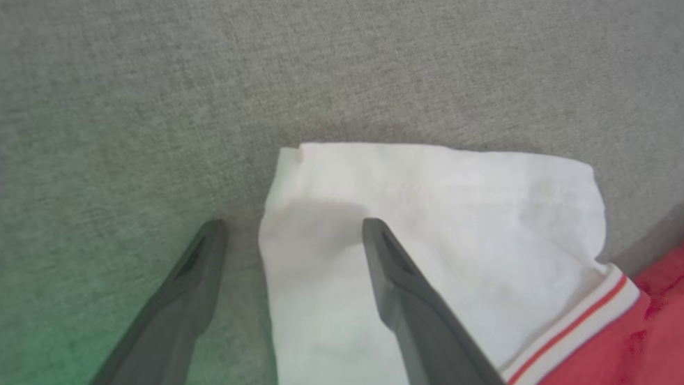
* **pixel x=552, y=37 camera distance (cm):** 16.7
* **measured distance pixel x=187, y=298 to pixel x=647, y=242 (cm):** 24.3
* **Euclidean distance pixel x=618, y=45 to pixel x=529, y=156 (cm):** 11.6
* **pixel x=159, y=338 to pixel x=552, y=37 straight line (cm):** 19.7
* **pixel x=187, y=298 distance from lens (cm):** 7.2
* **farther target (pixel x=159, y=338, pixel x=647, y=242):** pixel x=647, y=242
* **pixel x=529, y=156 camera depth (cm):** 14.0
